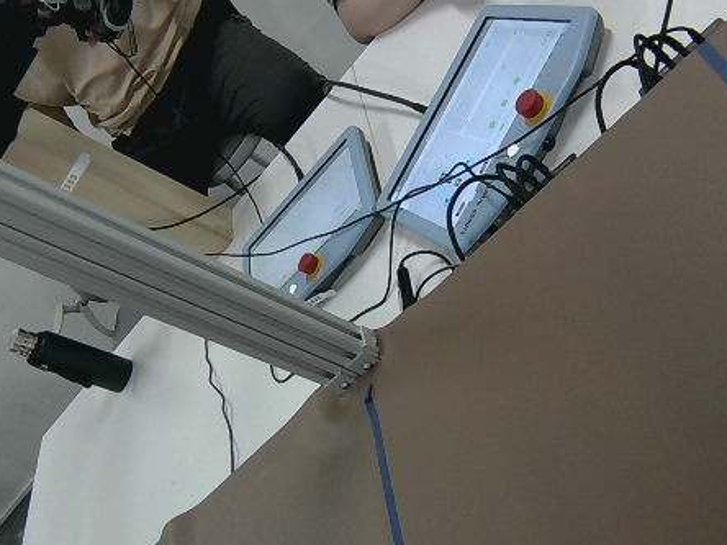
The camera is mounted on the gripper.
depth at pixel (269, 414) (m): 1.042
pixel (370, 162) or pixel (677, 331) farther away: pixel (370, 162)
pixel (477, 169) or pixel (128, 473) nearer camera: pixel (477, 169)
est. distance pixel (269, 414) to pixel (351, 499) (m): 0.395
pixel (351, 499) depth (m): 0.665
